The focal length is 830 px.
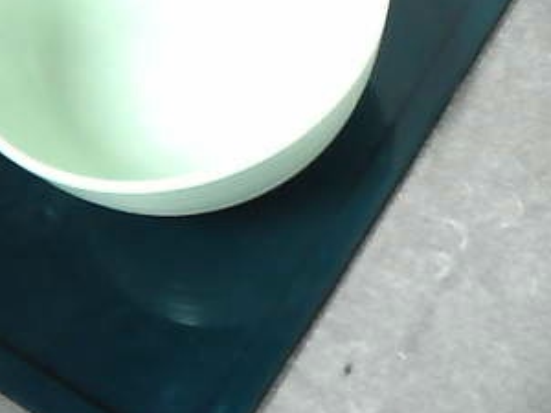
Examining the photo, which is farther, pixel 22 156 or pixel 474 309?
pixel 474 309

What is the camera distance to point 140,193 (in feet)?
0.756

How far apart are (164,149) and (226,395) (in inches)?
3.55

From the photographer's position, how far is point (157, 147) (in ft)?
0.956

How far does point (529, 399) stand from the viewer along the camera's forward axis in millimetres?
245

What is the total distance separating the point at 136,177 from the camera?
28.0 cm

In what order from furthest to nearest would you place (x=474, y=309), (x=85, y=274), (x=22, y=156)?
1. (x=85, y=274)
2. (x=474, y=309)
3. (x=22, y=156)

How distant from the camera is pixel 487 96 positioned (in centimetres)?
29.3

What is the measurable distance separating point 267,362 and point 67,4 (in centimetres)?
14.1

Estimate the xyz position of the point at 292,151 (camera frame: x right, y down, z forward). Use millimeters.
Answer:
(5, -15, 231)

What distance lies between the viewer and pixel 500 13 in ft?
0.993

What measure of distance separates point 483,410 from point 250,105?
0.130 metres

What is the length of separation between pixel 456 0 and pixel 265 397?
0.527ft

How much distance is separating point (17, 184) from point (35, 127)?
0.045m

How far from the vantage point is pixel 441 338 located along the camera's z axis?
257mm

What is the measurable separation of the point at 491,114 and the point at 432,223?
4.6 centimetres

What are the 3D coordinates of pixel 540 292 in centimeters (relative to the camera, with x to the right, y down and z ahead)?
(8.4, 2.7, 25.9)

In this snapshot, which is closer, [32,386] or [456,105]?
[32,386]

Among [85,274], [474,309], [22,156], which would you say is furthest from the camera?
[85,274]

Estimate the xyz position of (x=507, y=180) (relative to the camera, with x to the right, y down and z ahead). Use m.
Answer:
(0.078, -0.009, 0.278)

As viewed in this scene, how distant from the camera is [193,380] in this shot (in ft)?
0.849

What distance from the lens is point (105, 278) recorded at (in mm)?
280

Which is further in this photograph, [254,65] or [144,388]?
[254,65]
